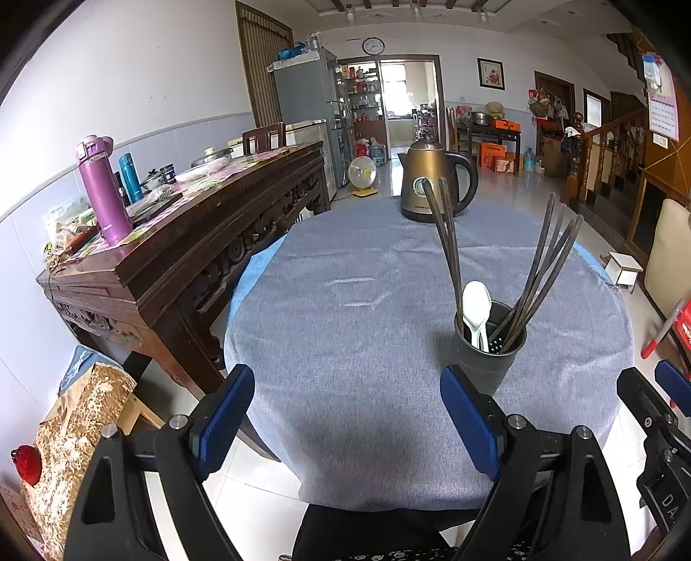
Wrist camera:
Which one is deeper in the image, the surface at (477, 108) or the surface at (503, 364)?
the surface at (477, 108)

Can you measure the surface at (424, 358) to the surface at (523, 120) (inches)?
approx. 204.7 in

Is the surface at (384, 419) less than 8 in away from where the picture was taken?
no

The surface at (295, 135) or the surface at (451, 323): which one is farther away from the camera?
the surface at (295, 135)

